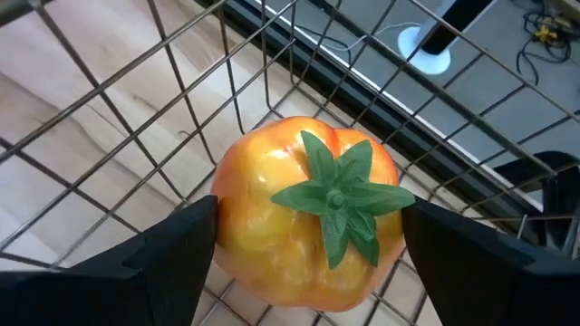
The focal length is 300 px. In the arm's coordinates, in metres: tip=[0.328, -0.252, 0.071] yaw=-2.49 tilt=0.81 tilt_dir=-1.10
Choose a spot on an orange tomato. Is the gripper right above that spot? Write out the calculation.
Orange tomato: at (304, 216)
Going straight down, the gripper lands at: (318, 212)
Error right in the image ~ -0.008 m
Error up in the image ~ -0.005 m
Image right, in the arm's axes = (cos(yaw), sin(yaw)) = (cos(-2.49), sin(-2.49)) = (-0.795, -0.606)
Image up, in the arm's axes = (-sin(yaw), cos(yaw)) = (0.606, -0.795)
Move = error right * image right + error up * image up = -0.008 * (-0.795, -0.606) + (-0.005) * (0.606, -0.795) = (0.003, 0.009) m
Target = tip + move = (0.328, -0.252) + (0.003, 0.009) = (0.331, -0.243) m
Distance to move = sqrt(0.003**2 + 0.009**2) = 0.009 m
Lined up (within 0.02 m)? 0.009 < 0.02, so yes
